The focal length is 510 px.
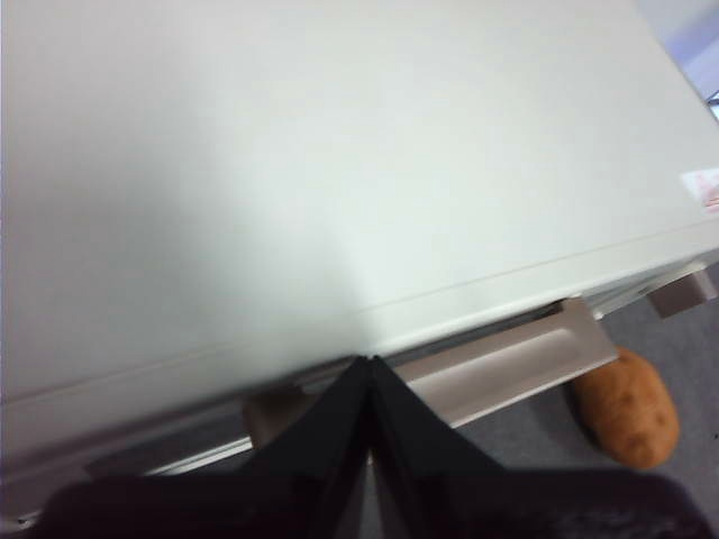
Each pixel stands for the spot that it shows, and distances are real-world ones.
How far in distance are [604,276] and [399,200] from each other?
0.081 metres

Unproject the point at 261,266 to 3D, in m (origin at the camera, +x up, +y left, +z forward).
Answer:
(0.001, 0.028, 0.135)

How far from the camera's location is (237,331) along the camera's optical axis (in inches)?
4.96

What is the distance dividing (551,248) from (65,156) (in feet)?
0.493

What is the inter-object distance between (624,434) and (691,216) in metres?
0.208

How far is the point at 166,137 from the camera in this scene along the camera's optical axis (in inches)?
5.55

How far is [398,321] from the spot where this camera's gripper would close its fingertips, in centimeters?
2.7

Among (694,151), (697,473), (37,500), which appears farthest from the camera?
(697,473)

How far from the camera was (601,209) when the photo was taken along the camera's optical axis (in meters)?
0.199

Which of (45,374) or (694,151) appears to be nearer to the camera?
(45,374)

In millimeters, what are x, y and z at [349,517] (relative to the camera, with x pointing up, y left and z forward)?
(-47, 3, 97)

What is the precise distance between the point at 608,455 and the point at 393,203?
351 millimetres

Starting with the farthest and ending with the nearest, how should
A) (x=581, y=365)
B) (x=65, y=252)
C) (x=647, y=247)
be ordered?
1. (x=647, y=247)
2. (x=581, y=365)
3. (x=65, y=252)

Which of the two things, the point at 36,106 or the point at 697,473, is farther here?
the point at 697,473

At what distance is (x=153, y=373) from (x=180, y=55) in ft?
0.314

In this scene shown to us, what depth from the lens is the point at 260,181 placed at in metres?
0.146

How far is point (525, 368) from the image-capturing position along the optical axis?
168mm

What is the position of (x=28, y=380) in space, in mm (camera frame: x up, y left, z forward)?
(-23, 71, 107)

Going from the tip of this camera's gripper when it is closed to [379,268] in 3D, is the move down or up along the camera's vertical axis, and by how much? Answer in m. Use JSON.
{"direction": "up", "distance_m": 0.030}

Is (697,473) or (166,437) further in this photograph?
(697,473)

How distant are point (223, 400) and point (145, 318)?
0.087 ft

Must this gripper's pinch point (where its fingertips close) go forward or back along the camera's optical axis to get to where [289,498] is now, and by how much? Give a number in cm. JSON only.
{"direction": "back", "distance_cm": 6.7}

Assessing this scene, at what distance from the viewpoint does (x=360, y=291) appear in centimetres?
14.3

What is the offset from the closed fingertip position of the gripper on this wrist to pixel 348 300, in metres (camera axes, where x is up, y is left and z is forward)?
(0.021, 0.006, 0.018)

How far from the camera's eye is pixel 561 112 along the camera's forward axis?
8.52 inches

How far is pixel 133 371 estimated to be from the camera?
0.114 m

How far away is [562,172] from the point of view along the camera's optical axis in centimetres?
20.0
